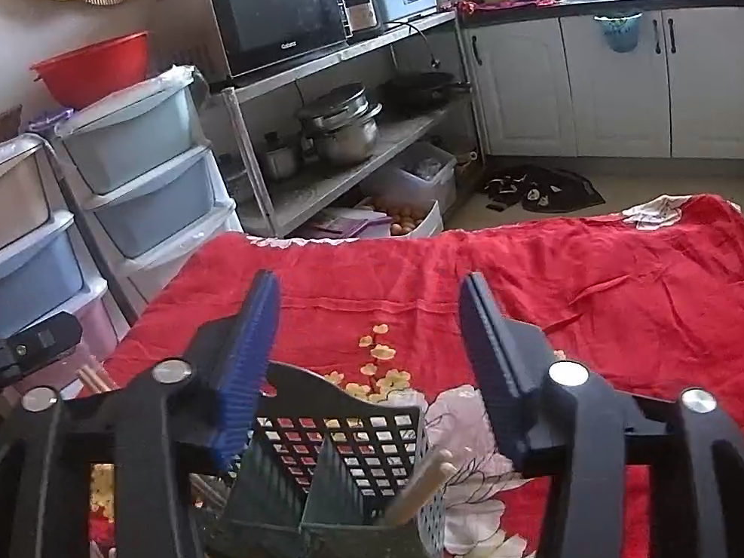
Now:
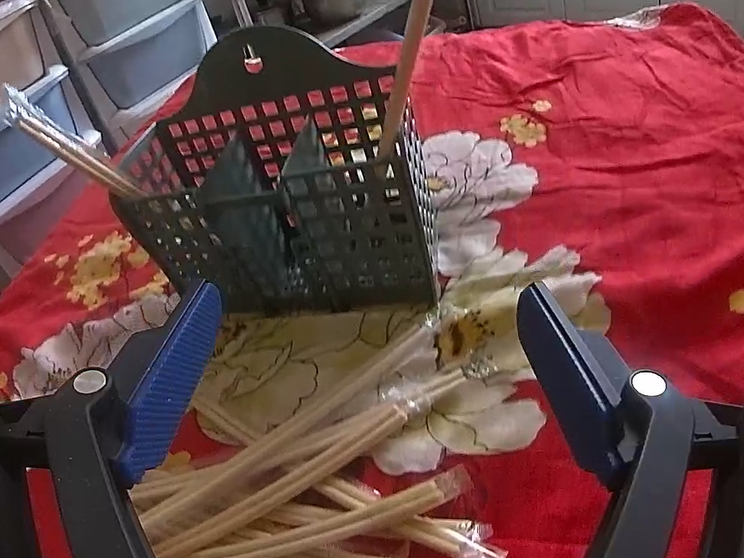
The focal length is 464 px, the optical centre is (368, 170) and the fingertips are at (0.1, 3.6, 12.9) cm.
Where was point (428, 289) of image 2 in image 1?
out of view
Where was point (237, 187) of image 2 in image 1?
[259, 498]
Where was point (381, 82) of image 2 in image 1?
[397, 419]
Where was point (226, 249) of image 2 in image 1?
[248, 543]
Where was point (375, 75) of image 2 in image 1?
[392, 413]
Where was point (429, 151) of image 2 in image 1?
[440, 414]
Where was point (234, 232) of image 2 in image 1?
[255, 538]
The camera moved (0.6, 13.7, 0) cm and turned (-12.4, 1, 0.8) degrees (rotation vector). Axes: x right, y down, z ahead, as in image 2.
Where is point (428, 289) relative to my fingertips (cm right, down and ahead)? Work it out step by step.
In image 1: out of view, so can't triangulate
Estimated depth: about 25.4 cm
Right of the camera: about 3.4 cm
Down from the camera: about 6.8 cm
From the fingertips = (right, down, depth) - fingertips = (3.4, 6.8, 25.4) - (0.1, 3.6, 12.9) = (3.3, 3.2, 12.5) cm
Between the fingers? no
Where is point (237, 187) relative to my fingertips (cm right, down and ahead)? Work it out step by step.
In image 1: (259, 498)
Lens distortion: too large to triangulate
Estimated depth: about 26.8 cm
Right of the camera: about -7.8 cm
Down from the camera: about 1.0 cm
From the fingertips = (right, down, depth) - fingertips = (-7.8, 1.0, 26.8) - (0.1, 3.6, 12.9) = (-7.9, -2.6, 13.9) cm
Between the fingers? no
